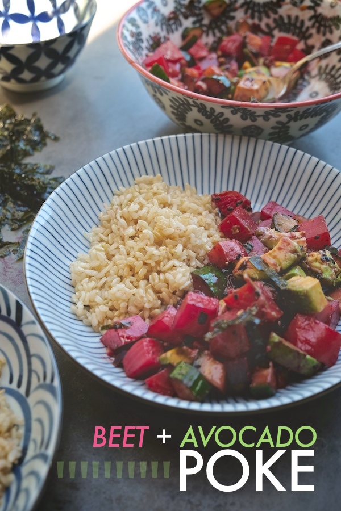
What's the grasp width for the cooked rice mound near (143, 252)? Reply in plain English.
Somewhere near 7.7 cm.
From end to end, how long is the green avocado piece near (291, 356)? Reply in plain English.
It's 3.2 cm long.
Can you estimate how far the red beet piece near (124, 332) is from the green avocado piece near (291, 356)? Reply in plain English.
Around 10.1 cm.
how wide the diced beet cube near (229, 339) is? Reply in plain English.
Roughly 2.2 cm.
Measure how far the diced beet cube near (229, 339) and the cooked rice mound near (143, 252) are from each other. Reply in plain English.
About 9.6 cm, straight-line.
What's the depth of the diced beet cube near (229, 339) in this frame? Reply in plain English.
About 39.6 cm.
